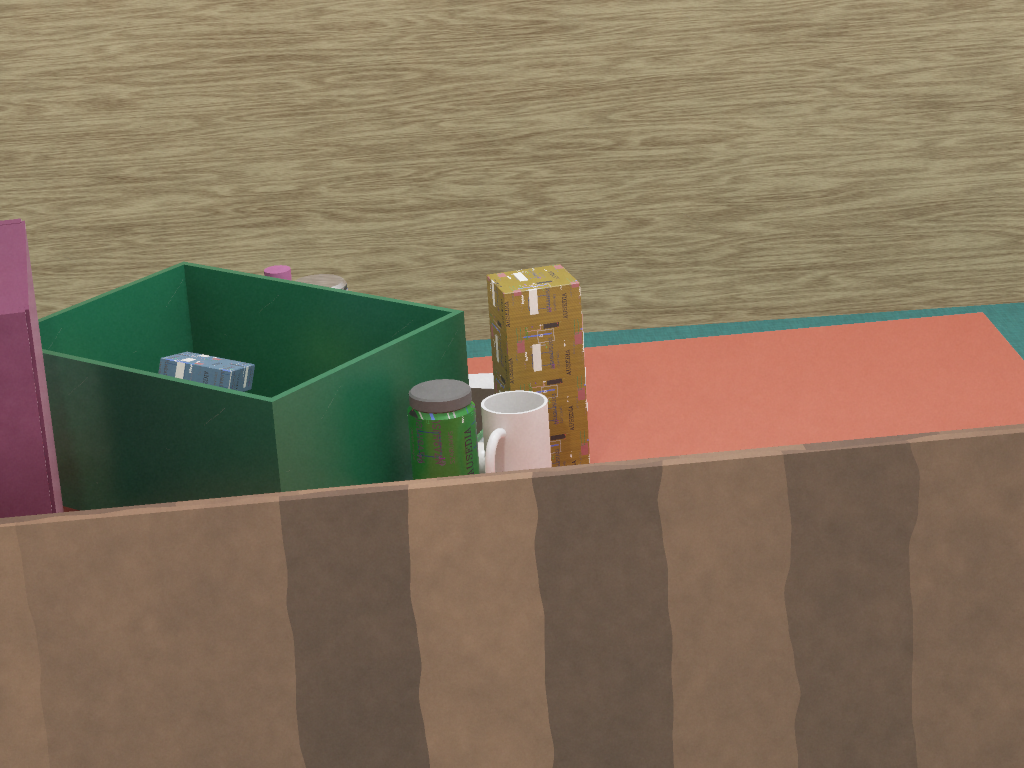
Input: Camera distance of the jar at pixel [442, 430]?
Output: 2.53 metres
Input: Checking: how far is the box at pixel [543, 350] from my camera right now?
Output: 2.61 metres
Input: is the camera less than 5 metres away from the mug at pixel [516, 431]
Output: Yep
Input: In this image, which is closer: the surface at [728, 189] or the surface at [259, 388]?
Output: The surface at [259, 388]
